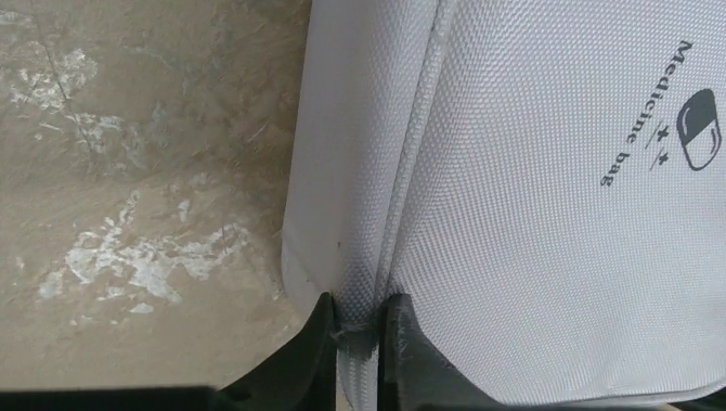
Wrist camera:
How far off is the spot at 73,383 from whoever took this picture? Tell me briefly.
Somewhere near 196 millimeters.

How far into the scene is the spot at 521,193, counting from the camera? Tell me briefly.
Roughly 149 millimeters from the viewpoint.

Could you tell me how far apart the spot at 9,31 and the spot at 397,320 really are? Tell me briefly.
About 148 millimeters.

